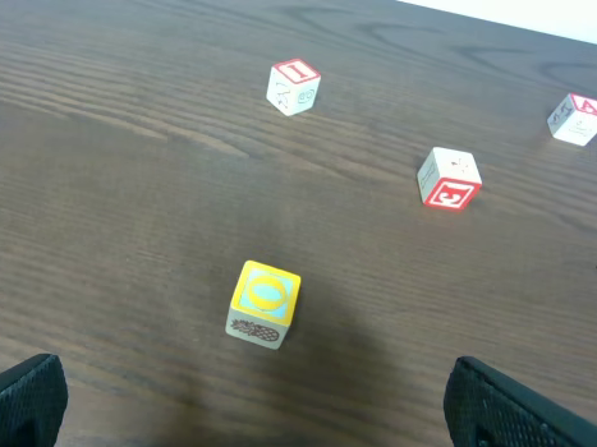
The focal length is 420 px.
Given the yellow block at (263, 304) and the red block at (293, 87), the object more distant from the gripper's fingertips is the red block.
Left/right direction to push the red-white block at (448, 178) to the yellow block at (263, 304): left.
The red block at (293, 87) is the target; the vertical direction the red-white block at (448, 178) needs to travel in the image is up.
